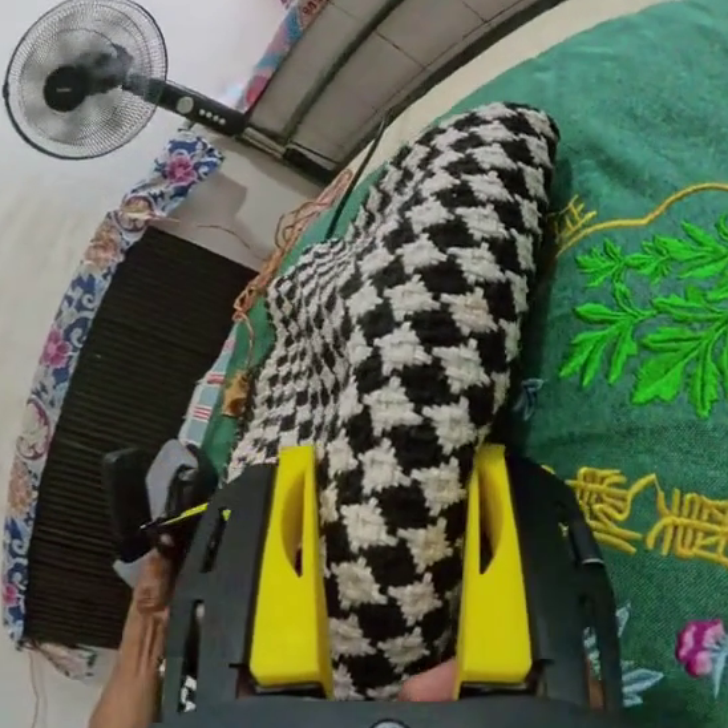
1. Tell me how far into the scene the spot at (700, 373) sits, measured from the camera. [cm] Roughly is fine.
The depth is 10cm.
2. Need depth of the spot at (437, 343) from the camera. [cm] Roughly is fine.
Around 12cm.
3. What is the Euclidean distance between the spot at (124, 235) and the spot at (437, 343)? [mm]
Around 1310mm.
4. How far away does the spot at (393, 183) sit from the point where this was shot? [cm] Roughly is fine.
Maybe 22cm.
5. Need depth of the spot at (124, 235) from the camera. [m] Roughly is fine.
Roughly 1.07m.
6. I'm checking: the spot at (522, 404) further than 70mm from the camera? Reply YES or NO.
YES.
